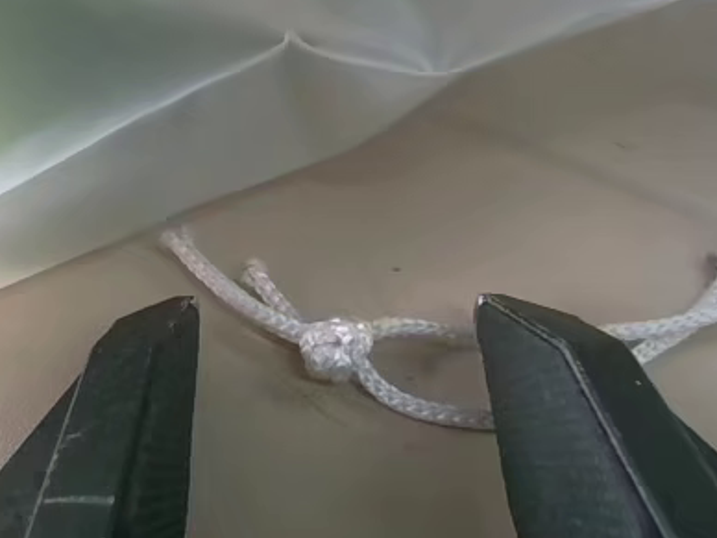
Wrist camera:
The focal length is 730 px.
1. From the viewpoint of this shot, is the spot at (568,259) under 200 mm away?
yes
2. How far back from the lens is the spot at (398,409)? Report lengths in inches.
around 4.1 in
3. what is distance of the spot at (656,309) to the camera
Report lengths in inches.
around 4.9 in
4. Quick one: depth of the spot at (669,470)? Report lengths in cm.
around 6.6 cm
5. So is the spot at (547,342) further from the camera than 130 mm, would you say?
no
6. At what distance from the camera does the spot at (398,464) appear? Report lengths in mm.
around 87 mm
